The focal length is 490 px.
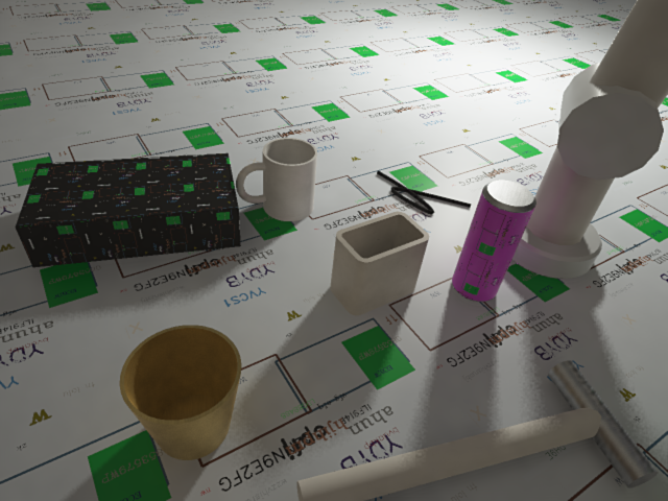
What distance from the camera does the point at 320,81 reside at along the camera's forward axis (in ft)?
3.22

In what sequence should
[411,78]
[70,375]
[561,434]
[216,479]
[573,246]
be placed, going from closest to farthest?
[216,479] → [561,434] → [70,375] → [573,246] → [411,78]

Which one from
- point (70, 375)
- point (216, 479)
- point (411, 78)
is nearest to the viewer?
point (216, 479)

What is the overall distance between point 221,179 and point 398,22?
3.170 ft

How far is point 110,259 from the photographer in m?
0.55

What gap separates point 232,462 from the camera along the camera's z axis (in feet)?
1.29

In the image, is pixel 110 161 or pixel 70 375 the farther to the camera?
pixel 110 161

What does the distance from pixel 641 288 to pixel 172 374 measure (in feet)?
1.79

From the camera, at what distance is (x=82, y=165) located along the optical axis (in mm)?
587

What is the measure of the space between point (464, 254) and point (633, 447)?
0.23 metres

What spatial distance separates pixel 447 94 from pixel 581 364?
0.66 metres

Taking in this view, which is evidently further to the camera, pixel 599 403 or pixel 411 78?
pixel 411 78

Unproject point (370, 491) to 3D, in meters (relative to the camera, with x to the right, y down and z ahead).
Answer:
(0.027, 0.181, 0.365)

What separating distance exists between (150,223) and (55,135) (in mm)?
340

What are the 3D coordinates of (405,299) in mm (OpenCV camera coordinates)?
(80, 54, 546)

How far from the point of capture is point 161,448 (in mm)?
388

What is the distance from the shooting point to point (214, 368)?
410 millimetres

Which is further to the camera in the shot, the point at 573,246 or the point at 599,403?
the point at 573,246

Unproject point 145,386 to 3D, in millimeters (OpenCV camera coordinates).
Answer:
(-149, 108, 386)

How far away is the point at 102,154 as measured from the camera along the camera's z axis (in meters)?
0.71

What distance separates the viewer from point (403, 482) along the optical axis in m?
0.37

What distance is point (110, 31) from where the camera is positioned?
1091mm

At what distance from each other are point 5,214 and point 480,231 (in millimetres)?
561
